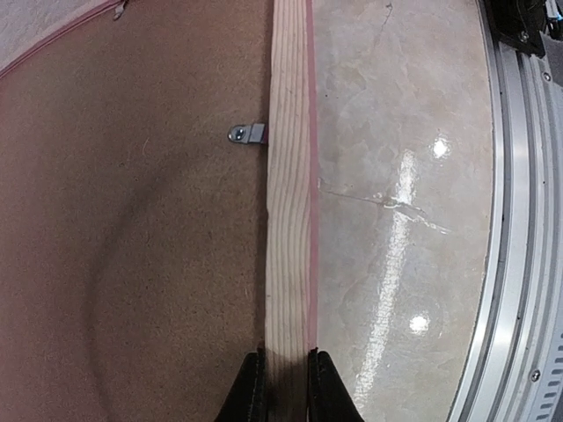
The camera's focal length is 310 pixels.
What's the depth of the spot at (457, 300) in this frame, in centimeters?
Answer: Close to 18.4 cm.
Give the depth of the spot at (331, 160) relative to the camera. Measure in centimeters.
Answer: 20.1 cm or so.
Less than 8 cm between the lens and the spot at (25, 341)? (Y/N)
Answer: N
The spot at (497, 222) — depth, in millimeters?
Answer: Its depth is about 192 mm.
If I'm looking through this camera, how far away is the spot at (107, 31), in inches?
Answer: Depth: 8.4 in.
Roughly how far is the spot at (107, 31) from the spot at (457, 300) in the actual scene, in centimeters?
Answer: Roughly 35.3 cm in a straight line.
